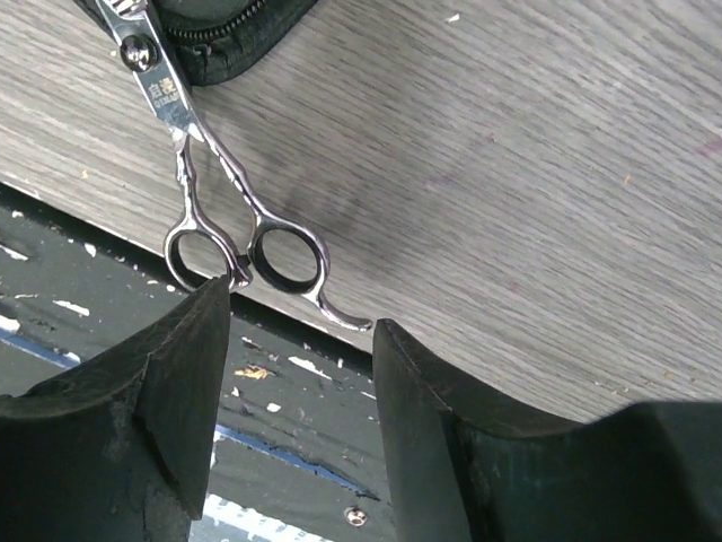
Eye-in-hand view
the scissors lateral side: left
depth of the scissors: 12 cm
